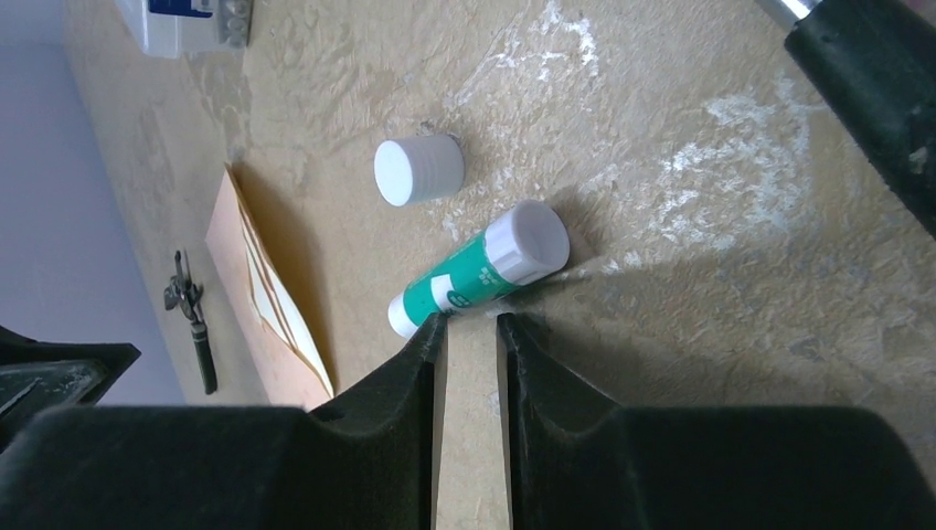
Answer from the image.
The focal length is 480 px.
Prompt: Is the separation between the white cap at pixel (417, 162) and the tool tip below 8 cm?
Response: yes

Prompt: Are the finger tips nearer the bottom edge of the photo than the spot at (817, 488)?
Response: No.

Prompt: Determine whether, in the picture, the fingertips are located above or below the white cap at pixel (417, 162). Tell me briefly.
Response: In the picture, the fingertips are below the white cap at pixel (417, 162).

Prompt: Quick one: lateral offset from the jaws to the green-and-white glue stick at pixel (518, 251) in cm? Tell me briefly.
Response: Roughly 1.2 cm to the right.

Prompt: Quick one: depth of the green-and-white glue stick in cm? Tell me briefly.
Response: Approximately 11.6 cm.

